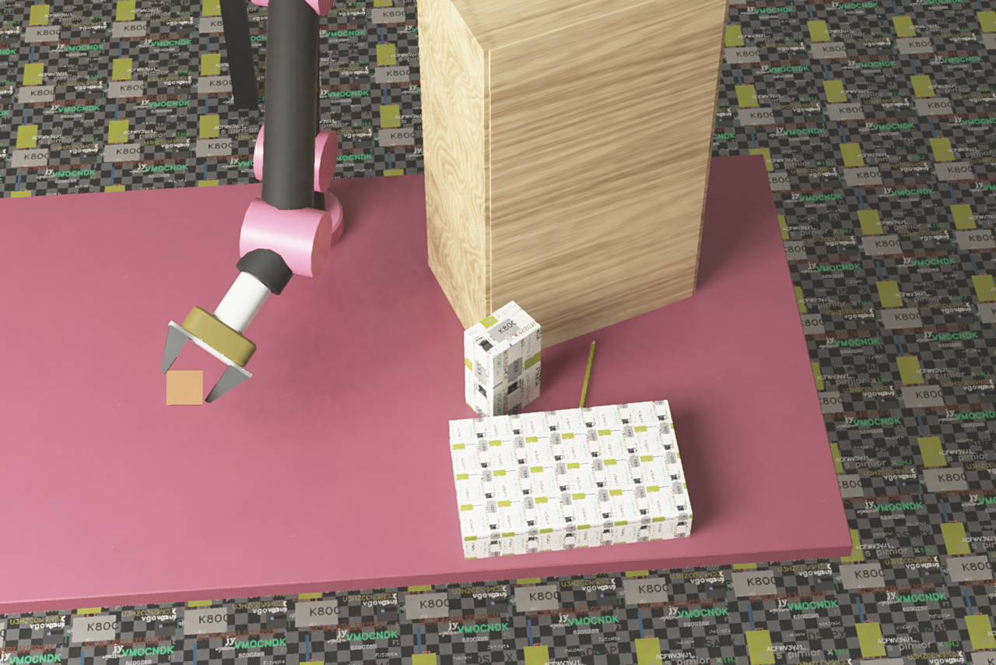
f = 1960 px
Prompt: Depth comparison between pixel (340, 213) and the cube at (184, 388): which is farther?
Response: pixel (340, 213)

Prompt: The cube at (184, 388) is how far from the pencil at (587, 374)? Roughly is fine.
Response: approx. 2 feet

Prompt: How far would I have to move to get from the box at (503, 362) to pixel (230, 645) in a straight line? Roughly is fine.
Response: approx. 4 feet

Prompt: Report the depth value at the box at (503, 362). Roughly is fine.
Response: approx. 9 feet

